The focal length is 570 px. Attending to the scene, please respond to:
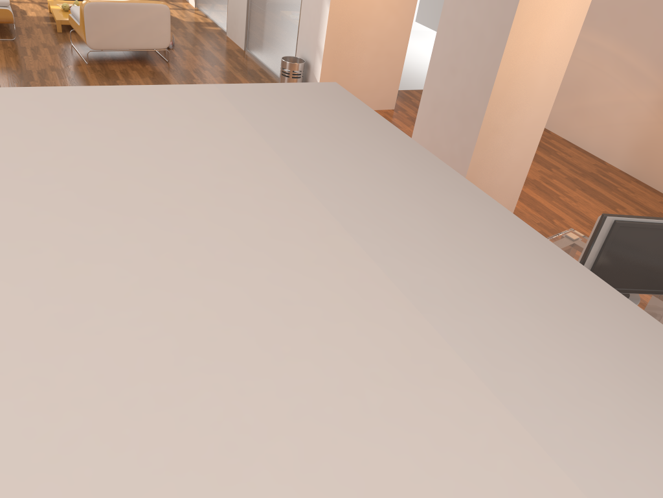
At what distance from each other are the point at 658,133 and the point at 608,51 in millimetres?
1016

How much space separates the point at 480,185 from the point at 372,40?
241cm

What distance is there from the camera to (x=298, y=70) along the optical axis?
19.3 feet

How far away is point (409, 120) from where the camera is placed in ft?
20.5

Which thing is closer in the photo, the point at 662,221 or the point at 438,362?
the point at 438,362

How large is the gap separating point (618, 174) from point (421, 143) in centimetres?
256

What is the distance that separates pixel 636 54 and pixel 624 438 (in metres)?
6.44

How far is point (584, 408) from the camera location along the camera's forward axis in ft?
0.68

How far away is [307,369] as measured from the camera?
20 cm

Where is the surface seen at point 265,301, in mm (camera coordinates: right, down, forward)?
(-27, 21, 231)

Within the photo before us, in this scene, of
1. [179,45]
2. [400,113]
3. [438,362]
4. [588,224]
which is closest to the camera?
[438,362]

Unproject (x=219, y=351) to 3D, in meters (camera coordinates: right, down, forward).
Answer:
(-0.04, 0.04, 0.20)

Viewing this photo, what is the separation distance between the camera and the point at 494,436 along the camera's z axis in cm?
19

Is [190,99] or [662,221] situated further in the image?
[662,221]

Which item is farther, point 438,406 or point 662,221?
point 662,221

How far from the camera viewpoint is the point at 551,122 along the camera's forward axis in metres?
6.61

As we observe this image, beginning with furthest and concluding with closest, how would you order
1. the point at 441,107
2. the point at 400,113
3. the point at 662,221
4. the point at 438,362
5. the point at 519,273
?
the point at 400,113, the point at 441,107, the point at 662,221, the point at 519,273, the point at 438,362

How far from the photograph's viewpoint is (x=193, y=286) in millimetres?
232

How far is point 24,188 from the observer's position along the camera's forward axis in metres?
0.27

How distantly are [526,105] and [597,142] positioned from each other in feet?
8.52

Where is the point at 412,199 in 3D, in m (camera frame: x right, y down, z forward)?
(0.05, -0.03, 0.32)

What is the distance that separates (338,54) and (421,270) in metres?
5.84

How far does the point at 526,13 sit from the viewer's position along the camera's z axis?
3.55 m
